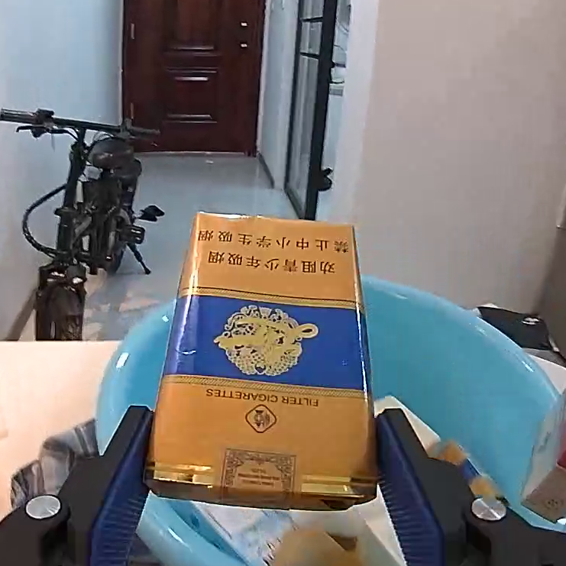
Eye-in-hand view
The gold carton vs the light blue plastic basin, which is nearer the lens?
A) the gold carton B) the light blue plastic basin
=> A
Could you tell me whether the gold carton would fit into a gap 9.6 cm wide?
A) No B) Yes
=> B
